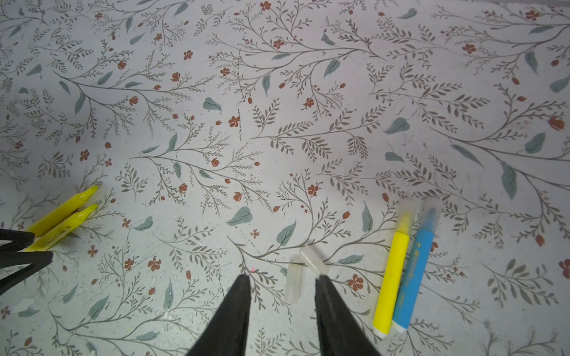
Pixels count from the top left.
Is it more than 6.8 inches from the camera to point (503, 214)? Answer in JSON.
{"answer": true}

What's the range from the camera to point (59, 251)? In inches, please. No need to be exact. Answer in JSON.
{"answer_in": 11}

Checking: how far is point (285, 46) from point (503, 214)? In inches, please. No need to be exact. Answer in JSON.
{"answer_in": 13}

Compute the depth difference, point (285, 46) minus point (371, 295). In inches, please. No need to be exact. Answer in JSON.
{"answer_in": 3}

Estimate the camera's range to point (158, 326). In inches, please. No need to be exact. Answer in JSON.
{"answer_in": 9}

